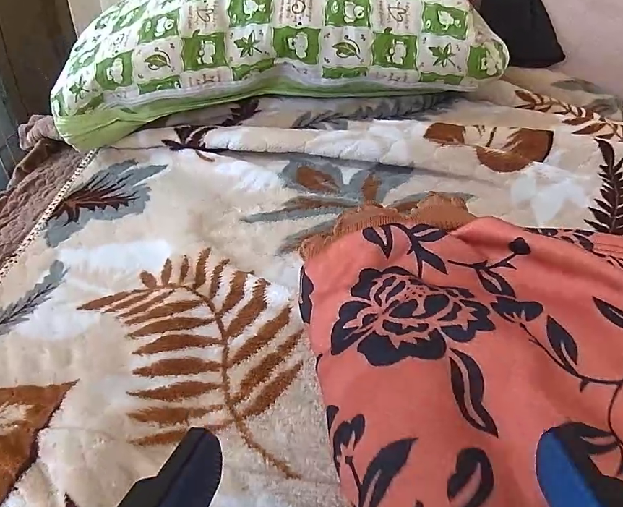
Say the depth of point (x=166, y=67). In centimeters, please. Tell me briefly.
Measured from the camera, point (x=166, y=67) is 40.2cm away.
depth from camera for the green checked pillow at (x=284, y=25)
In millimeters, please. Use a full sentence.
The camera is separated from the green checked pillow at (x=284, y=25) by 392mm.
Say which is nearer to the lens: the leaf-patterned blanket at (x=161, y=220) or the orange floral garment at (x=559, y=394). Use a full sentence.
Looking at the leaf-patterned blanket at (x=161, y=220) and the orange floral garment at (x=559, y=394), what sits nearer the lens is the orange floral garment.
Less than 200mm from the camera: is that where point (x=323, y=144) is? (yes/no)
no
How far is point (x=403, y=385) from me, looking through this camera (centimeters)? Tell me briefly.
From the lens, point (x=403, y=385) is about 15.2cm away.
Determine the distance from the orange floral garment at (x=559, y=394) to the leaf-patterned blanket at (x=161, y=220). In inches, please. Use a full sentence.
The orange floral garment at (x=559, y=394) and the leaf-patterned blanket at (x=161, y=220) sit about 12.4in from each other.
